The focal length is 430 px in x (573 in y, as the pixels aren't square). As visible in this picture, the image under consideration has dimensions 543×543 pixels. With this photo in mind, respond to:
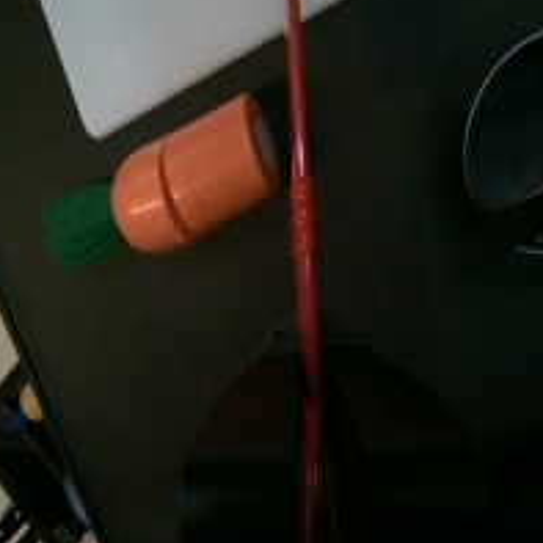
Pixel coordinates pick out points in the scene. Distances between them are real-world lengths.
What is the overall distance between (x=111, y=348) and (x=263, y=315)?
0.336 ft

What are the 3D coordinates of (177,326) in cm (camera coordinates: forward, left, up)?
(24.5, 5.3, -2.3)

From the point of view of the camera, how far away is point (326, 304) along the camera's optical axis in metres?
0.212

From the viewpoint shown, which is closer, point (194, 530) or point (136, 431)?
point (194, 530)

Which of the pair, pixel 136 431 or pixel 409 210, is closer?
pixel 409 210

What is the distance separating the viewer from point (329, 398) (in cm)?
10.6

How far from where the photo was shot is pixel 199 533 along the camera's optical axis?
0.069 metres

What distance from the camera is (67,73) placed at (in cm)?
22.1

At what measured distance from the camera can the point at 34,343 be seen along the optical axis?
11.22 inches

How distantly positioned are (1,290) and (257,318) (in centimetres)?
17.6

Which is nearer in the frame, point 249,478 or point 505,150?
point 249,478

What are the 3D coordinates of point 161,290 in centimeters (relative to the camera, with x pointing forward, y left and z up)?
(24.2, 6.1, -0.8)

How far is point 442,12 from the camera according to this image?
163 millimetres

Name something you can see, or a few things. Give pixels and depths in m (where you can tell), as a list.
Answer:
- red knife [293, 155]
- toy carrot [186, 177]: 0.183 m

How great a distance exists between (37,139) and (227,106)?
125 mm

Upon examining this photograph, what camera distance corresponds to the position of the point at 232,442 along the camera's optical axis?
0.253ft

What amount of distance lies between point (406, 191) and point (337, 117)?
39 millimetres

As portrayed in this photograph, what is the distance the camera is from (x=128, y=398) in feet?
0.892
